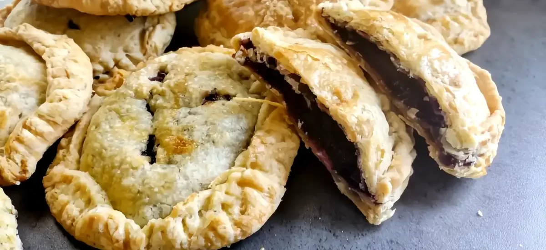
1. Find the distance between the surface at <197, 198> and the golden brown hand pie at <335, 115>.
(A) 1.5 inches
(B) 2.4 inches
(B) 2.4 inches
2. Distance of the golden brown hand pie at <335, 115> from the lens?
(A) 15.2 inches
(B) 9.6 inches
(B) 9.6 inches
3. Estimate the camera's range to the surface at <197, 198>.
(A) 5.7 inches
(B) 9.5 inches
(B) 9.5 inches
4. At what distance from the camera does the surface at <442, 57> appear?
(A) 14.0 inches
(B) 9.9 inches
(B) 9.9 inches
